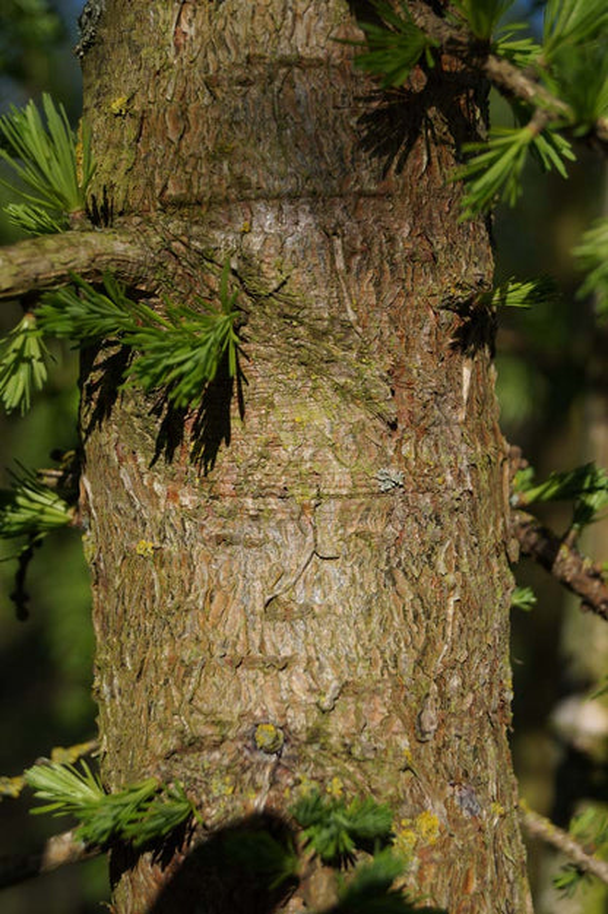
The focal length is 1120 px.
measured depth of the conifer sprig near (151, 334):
468 mm.
